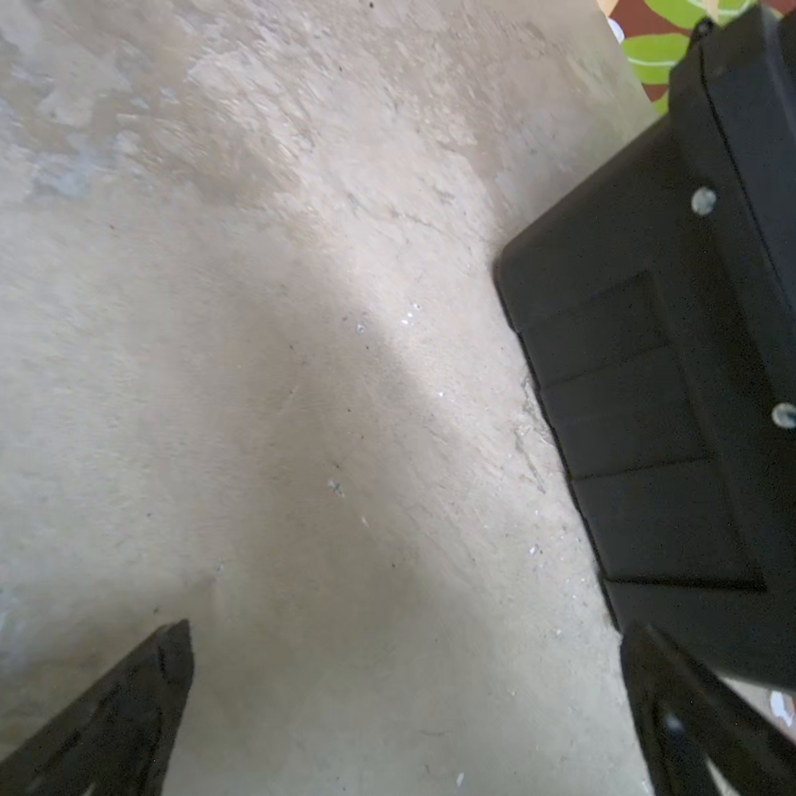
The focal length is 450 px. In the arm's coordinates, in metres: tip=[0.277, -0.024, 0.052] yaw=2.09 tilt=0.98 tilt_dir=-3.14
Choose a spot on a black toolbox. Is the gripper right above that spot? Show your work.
Black toolbox: at (781, 303)
Going straight down, the gripper lands at: (322, 627)
Gap right in the image ≈ 0.079 m
Gap up in the image ≈ 0.077 m
Image right, in the arm's axes = (cos(yaw), sin(yaw)) = (cos(2.09), sin(2.09)) = (-0.496, 0.868)
Image up, in the arm's axes = (-sin(yaw), cos(yaw)) = (-0.868, -0.496)
Move = gap right * image right + gap up * image up = 0.079 * (-0.496, 0.868) + 0.077 * (-0.868, -0.496) = (-0.106, 0.030) m
New position = tip + move = (0.277, -0.024) + (-0.106, 0.030) = (0.171, 0.006) m
Length of the move = sqrt((-0.106)^2 + 0.030^2) = 0.110 m
Lined up (within 0.02 m)? 0.110 >= 0.02, so no
